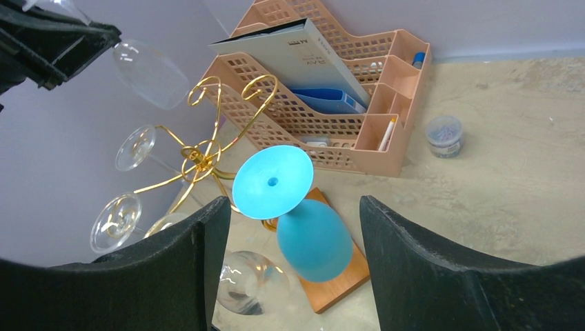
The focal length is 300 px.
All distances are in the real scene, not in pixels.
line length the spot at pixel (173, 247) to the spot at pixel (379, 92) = 58.0 centimeters
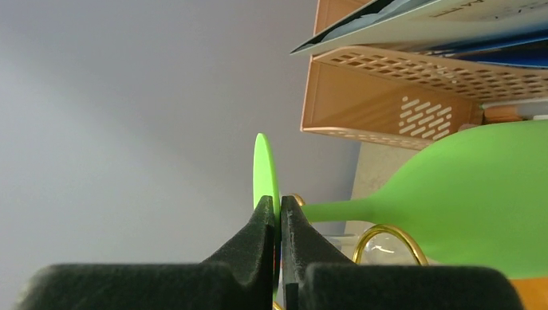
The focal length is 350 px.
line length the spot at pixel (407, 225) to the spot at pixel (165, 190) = 59.0 centimeters
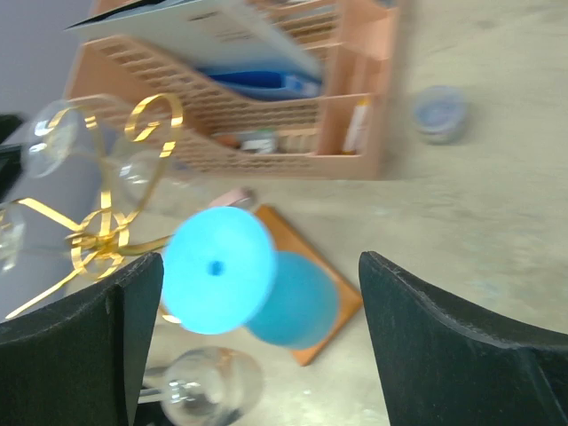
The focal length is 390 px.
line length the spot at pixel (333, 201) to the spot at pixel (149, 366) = 41.4 centimeters
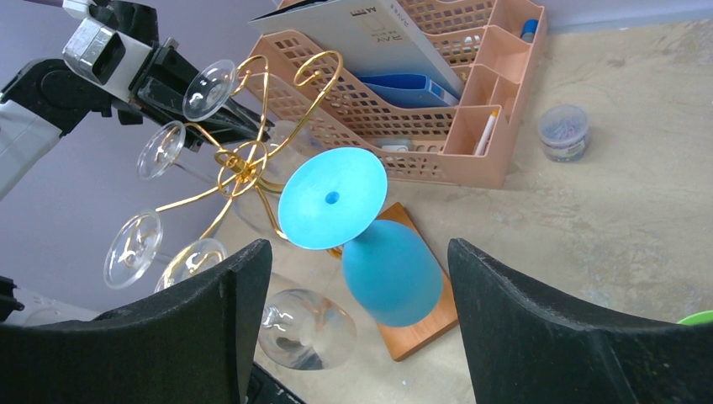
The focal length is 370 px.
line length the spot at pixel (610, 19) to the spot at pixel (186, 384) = 73.0 centimeters
